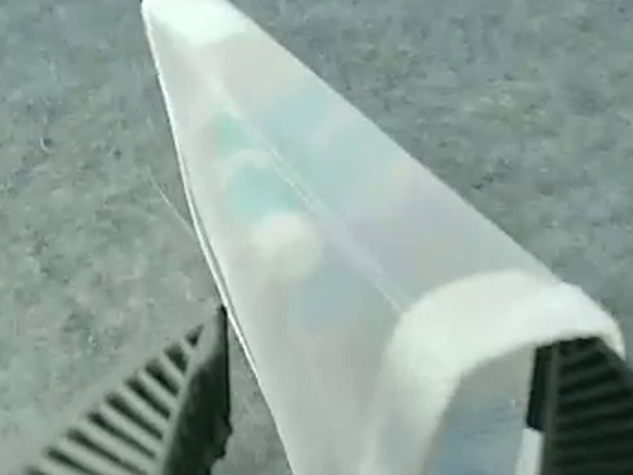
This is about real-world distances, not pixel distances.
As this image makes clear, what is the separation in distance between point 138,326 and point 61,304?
3.2cm

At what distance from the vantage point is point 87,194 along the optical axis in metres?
0.333

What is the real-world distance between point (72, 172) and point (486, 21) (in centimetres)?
18.6

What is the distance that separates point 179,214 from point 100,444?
23.3cm

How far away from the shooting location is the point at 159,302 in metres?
0.310

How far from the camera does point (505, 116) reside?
1.094 feet

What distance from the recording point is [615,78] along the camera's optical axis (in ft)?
1.107

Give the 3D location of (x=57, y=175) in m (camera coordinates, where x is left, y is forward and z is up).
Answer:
(0.106, 0.338, 0.025)

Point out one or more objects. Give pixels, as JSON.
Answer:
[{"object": "pouch", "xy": [264, 166]}]

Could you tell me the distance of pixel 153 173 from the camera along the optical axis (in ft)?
1.097

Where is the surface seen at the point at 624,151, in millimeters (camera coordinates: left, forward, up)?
(-120, 322, 33)

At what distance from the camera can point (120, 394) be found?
0.344 feet

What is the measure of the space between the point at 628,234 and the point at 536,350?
0.694ft

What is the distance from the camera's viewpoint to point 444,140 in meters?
0.331

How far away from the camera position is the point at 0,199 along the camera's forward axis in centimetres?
33.5
